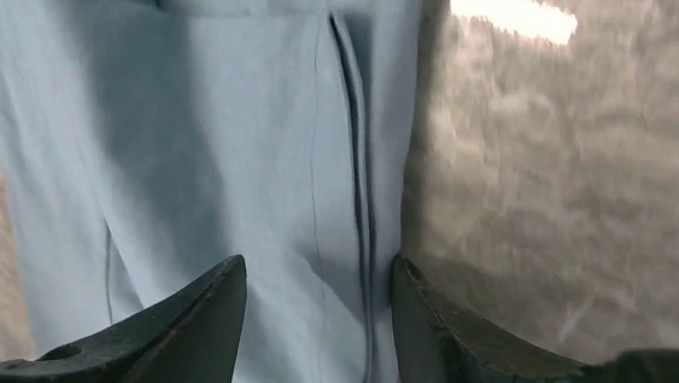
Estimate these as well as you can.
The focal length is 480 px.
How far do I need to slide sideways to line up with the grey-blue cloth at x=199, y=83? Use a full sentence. Measured sideways from the fingers, the position of the grey-blue cloth is 4.2 cm left.
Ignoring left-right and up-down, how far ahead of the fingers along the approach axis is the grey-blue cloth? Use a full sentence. Along the gripper's pointing direction, the grey-blue cloth lies ahead of the fingertips by 5.7 cm.
